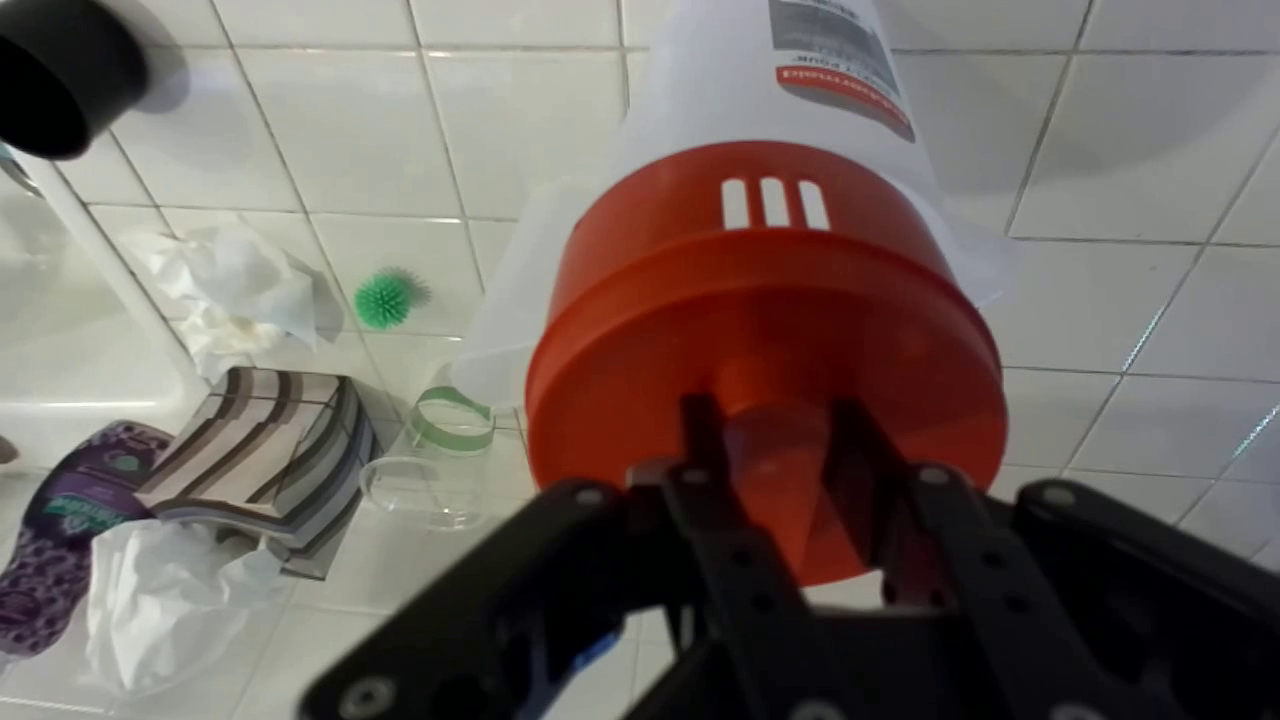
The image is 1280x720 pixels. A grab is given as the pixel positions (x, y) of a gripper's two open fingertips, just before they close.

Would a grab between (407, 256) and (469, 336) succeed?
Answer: No

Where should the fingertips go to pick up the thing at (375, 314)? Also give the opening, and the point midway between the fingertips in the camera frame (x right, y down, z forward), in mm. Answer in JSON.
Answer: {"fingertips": [[339, 285], [432, 286]], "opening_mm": 72, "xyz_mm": [-184, -54, 526]}

